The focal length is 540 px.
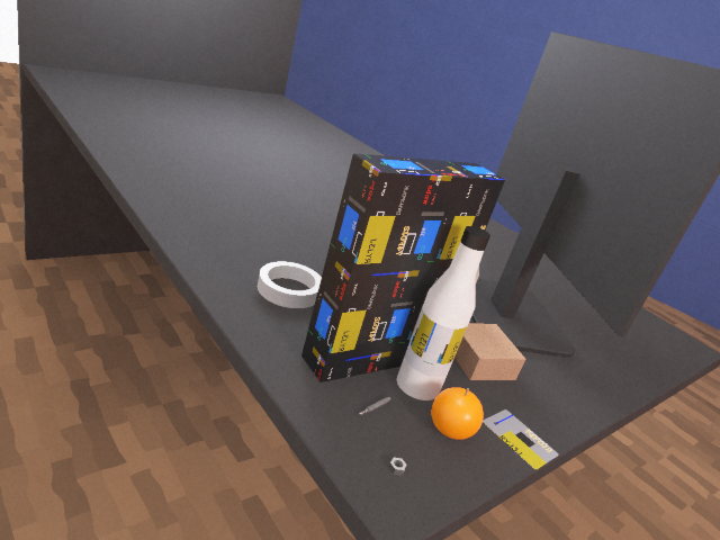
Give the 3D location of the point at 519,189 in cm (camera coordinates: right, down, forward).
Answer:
(29.8, -15.1, 100.2)

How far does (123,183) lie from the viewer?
3.409ft

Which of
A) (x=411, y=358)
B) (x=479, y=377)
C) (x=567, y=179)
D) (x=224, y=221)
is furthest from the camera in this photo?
(x=224, y=221)

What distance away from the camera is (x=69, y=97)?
56.25 inches

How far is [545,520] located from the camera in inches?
57.37

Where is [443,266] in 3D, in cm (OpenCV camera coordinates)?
(10.6, -0.5, 68.0)

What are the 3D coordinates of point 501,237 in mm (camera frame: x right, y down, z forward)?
(349, -79, 1324)

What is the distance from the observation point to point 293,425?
59.8 centimetres

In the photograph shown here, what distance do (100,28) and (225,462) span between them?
53.74 inches

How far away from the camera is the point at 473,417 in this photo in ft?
2.024

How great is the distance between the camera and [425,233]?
63.0cm

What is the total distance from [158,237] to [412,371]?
48.8 centimetres

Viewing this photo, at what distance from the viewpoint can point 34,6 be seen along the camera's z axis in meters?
1.544

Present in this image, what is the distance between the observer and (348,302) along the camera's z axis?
0.622 m

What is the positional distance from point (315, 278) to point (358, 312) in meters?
0.228

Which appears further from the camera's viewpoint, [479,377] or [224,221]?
[224,221]

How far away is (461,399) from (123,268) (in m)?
1.715

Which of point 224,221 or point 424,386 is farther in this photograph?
point 224,221

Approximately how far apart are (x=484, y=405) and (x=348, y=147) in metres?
1.158

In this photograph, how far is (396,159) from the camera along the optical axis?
608 mm

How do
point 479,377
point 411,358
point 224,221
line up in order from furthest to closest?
point 224,221 → point 479,377 → point 411,358

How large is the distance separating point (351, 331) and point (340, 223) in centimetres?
13.5
